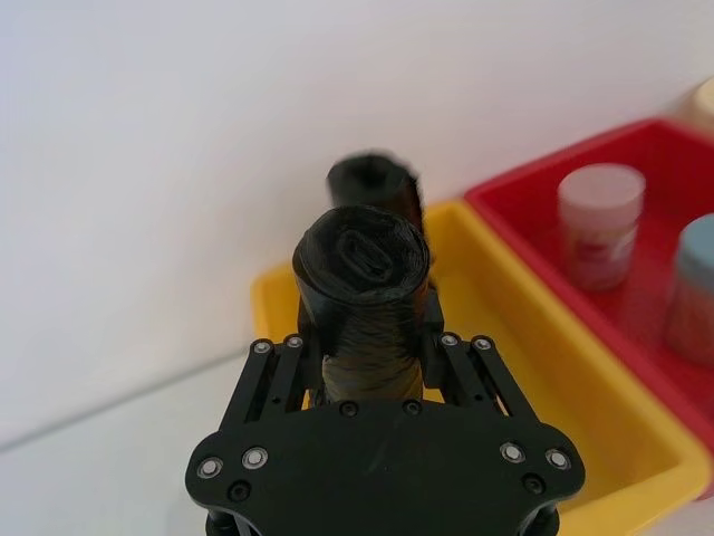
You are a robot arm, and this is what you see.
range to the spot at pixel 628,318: 308 mm
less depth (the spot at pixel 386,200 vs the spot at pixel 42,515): the spot at pixel 386,200
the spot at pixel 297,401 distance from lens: 143 mm
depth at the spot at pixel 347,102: 288 mm
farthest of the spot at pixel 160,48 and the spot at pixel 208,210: the spot at pixel 208,210
